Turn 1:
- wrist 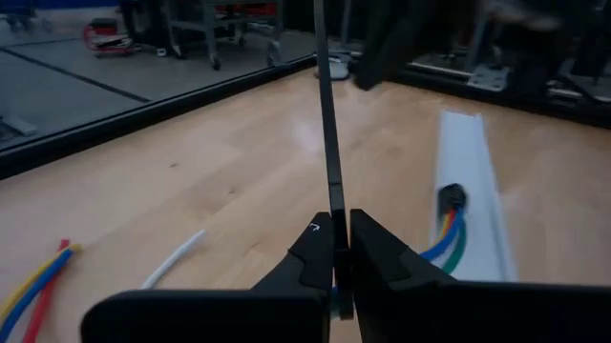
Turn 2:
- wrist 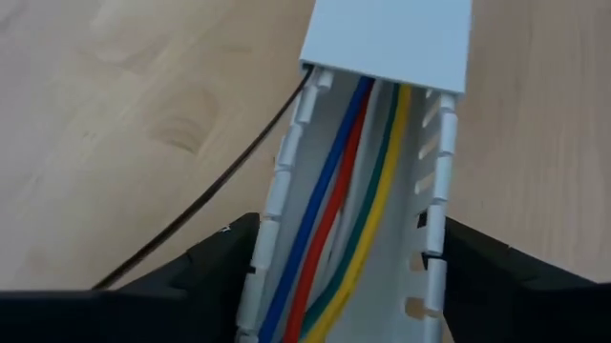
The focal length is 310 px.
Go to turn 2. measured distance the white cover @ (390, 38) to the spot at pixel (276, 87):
2.6 inches.
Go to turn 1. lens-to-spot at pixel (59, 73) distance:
108.9 inches.
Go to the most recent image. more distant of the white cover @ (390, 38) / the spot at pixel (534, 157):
The spot at pixel (534, 157).
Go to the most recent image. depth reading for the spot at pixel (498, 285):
2.6 inches.
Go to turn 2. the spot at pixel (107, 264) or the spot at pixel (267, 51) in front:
The spot at pixel (107, 264).
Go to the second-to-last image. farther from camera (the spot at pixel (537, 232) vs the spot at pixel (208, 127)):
The spot at pixel (208, 127).
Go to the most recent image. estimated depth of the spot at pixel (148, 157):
5.5 inches.
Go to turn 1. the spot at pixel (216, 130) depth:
13.8 inches.
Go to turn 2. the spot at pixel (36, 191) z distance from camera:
5.3 inches.
